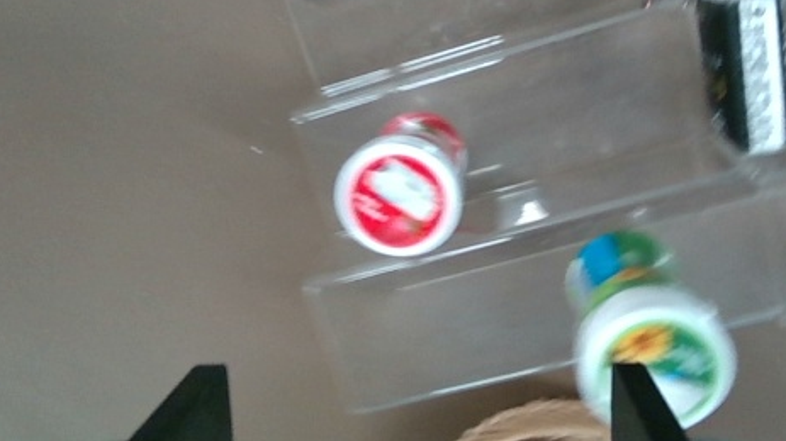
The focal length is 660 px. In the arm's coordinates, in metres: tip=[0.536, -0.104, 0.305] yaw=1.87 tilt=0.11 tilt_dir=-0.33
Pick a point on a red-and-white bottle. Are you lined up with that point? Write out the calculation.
Red-and-white bottle: at (399, 189)
Going straight down, the gripper lands at: (467, 184)
Gap right in the image ≈ -0.029 m
Gap up in the image ≈ 0.003 m
Image right, in the arm's axes = (cos(yaw), sin(yaw)) = (cos(1.87), sin(1.87)) = (-0.295, 0.956)
Image up, in the arm's axes = (-sin(yaw), cos(yaw)) = (-0.956, -0.295)
Move = gap right · image right + gap up · image up = -0.029 · (-0.295, 0.956) + 0.003 · (-0.956, -0.295) = (0.006, -0.029) m
New position = tip + move = (0.536, -0.104) + (0.006, -0.029) = (0.542, -0.133) m
Distance to move = √(0.006² + (-0.029)²) = 0.030 m
Lined up (within 0.02 m)? 0.030 ≥ 0.02, so no
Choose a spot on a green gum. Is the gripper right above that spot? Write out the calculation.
Green gum: at (651, 348)
Going straight down, the gripper lands at: (467, 184)
Gap right in the image ≈ 0.072 m
Gap up in the image ≈ -0.043 m
Image right, in the arm's axes = (cos(yaw), sin(yaw)) = (cos(1.87), sin(1.87)) = (-0.295, 0.956)
Image up, in the arm's axes = (-sin(yaw), cos(yaw)) = (-0.956, -0.295)
Move = gap right · image right + gap up · image up = 0.072 · (-0.295, 0.956) + (-0.043) · (-0.956, -0.295) = (0.020, 0.082) m
New position = tip + move = (0.536, -0.104) + (0.020, 0.082) = (0.556, -0.022) m
Distance to move = √(0.020² + 0.082²) = 0.084 m
Lined up (within 0.02 m)? 0.084 ≥ 0.02, so no
